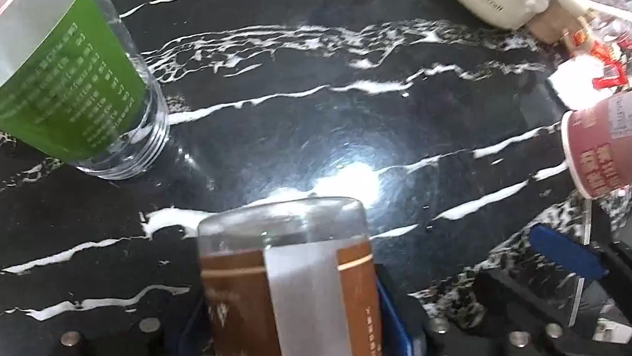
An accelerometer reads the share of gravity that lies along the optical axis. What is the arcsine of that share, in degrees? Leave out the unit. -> 74
